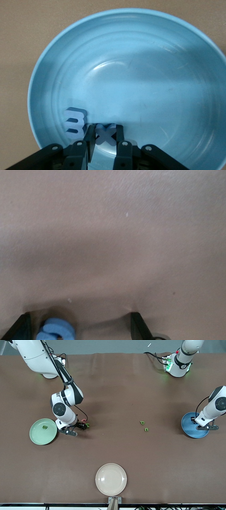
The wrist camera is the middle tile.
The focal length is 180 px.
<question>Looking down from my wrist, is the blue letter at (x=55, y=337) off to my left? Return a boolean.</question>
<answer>true</answer>
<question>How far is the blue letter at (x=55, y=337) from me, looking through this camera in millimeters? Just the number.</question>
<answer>140</answer>
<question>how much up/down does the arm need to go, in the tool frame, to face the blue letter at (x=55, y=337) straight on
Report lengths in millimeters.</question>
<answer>5 down</answer>
